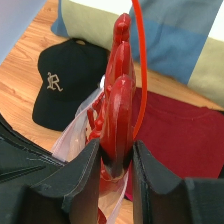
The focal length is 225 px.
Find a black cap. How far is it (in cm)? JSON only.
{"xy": [62, 90], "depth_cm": 52.7}
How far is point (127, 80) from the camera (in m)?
0.108
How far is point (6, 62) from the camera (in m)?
0.698
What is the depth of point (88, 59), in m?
0.525
